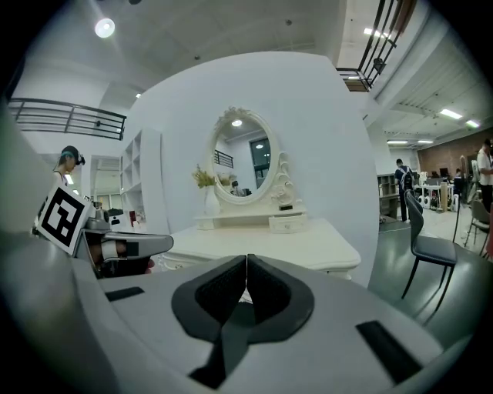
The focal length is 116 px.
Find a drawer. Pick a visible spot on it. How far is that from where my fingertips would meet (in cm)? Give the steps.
Where the fingertips would meet: pixel (240, 251), depth ≈ 10.7 cm
Drawer: pixel (286, 224), depth ≈ 49.3 cm
Forward = object depth - fingertip depth = 49.3 - 10.7 = 38.6 cm
Right of the fingertips ≈ 18.2 cm
Down from the fingertips ≈ 6.7 cm
Distance = √(forward² + right² + down²) = √(38.6² + 18.2² + 6.7²) = 43.2 cm
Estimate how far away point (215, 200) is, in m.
0.766
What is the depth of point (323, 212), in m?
0.630
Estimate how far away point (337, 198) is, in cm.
59.6
